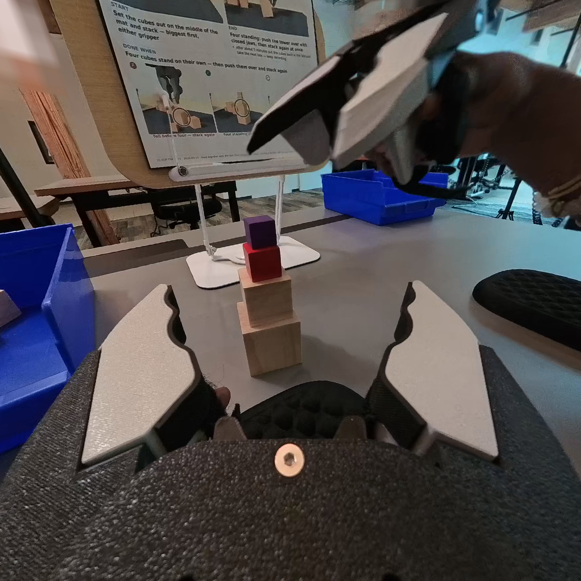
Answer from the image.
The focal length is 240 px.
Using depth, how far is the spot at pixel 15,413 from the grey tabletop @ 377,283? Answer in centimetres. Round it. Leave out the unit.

38

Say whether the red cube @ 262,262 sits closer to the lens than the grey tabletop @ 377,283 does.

Yep

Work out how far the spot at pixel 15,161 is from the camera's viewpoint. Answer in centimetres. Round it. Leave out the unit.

342

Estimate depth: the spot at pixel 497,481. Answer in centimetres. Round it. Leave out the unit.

5

